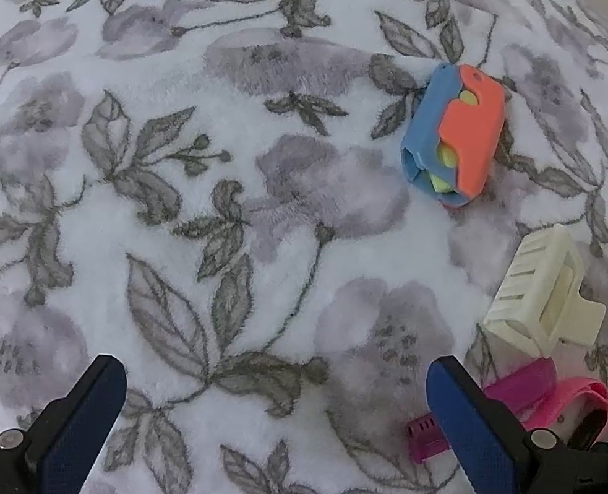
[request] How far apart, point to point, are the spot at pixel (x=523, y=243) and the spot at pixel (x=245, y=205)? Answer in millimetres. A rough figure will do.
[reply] Roughly 134 millimetres in a straight line.
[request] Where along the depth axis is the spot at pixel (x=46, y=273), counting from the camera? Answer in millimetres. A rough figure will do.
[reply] Roughly 144 millimetres from the viewpoint.
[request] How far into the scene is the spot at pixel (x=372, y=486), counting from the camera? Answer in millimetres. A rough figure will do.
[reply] 141 millimetres or so.
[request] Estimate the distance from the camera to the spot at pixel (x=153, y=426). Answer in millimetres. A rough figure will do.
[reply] Close to 137 millimetres.
